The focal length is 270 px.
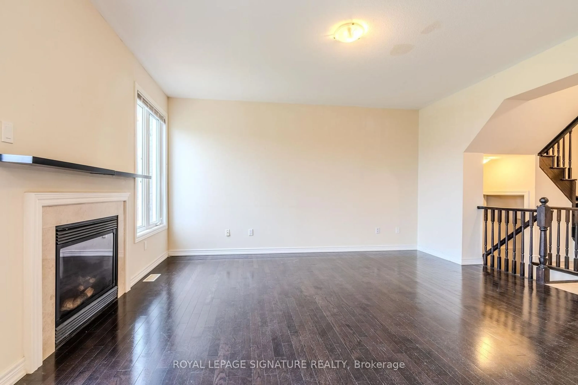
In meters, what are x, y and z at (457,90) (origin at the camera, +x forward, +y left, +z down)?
(4.27, -2.71, -1.64)

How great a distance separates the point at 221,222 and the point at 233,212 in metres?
0.28

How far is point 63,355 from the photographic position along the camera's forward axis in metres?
1.86

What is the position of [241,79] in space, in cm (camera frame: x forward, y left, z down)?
(387, 70, -164)

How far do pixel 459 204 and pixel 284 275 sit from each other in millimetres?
3034

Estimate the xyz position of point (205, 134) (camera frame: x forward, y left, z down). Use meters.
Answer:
(4.75, 1.49, -1.04)

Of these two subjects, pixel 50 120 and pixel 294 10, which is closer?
pixel 50 120

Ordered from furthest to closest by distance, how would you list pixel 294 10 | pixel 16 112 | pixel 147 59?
1. pixel 147 59
2. pixel 294 10
3. pixel 16 112

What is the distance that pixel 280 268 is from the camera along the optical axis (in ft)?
13.1

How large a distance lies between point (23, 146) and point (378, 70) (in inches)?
144

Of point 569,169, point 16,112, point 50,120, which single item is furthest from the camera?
point 569,169

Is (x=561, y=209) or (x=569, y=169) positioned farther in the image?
(x=569, y=169)

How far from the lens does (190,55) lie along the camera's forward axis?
10.5ft

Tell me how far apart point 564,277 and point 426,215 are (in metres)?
2.22

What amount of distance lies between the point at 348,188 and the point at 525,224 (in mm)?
2712

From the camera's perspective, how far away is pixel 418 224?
5.31 m

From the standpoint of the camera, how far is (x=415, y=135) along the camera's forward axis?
5367 millimetres

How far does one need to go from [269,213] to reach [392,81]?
2.96 meters

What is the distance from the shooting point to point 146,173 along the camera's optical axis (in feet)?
12.8

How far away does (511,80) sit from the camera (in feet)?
11.2

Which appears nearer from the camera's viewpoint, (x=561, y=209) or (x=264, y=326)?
(x=264, y=326)

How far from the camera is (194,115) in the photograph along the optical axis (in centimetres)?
472

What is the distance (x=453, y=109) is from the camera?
4441mm
